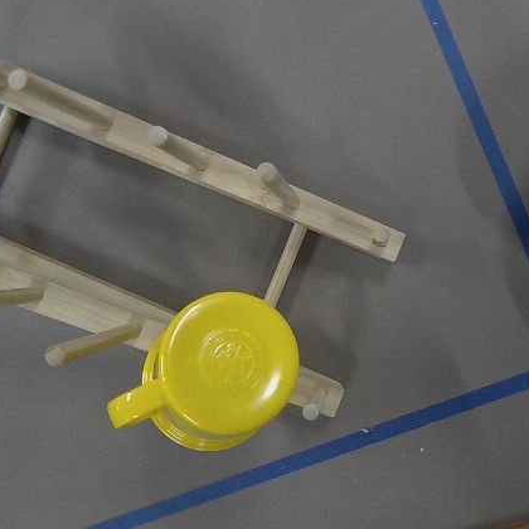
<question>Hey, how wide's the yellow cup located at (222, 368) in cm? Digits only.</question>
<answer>6.3</answer>
